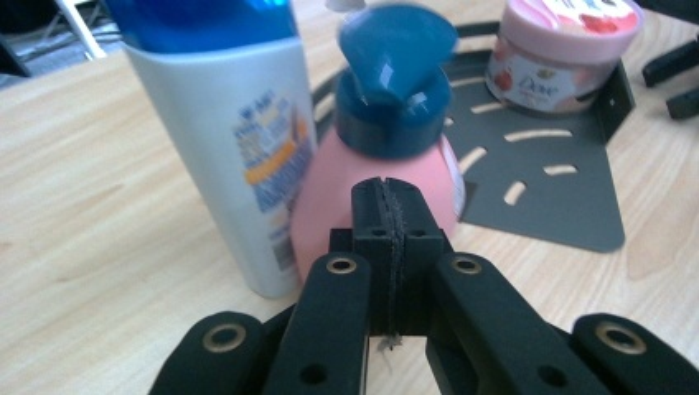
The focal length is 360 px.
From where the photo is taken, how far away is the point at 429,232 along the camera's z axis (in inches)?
3.12

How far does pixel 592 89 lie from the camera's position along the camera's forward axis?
279mm

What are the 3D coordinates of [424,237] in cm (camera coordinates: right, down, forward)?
(1.6, 0.9, 7.7)

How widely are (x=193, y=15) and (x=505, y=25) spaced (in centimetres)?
26.3

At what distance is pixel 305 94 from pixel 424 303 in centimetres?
9.4

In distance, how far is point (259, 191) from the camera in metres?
0.139

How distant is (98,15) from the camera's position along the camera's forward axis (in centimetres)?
168.7

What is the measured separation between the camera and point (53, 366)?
18.0 centimetres

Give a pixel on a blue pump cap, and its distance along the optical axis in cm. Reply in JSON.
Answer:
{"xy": [388, 155], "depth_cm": 11.1}

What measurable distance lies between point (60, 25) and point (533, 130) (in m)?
2.066

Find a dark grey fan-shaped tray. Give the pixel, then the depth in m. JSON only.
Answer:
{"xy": [561, 211], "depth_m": 0.238}

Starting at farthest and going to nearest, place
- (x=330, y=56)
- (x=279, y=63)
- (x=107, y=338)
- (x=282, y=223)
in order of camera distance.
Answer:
(x=330, y=56) > (x=107, y=338) > (x=282, y=223) > (x=279, y=63)

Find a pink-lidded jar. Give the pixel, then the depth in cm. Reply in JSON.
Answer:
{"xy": [569, 50], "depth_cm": 25.0}

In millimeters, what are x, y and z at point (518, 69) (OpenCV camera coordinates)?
(133, -101, 280)

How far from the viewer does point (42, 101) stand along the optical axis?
32.1 centimetres

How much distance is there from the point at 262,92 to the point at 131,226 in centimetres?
17.5

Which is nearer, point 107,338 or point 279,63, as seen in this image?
point 279,63

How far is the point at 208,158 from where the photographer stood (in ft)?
0.396

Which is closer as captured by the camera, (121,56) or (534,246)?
(534,246)

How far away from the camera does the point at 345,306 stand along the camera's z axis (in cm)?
6.1
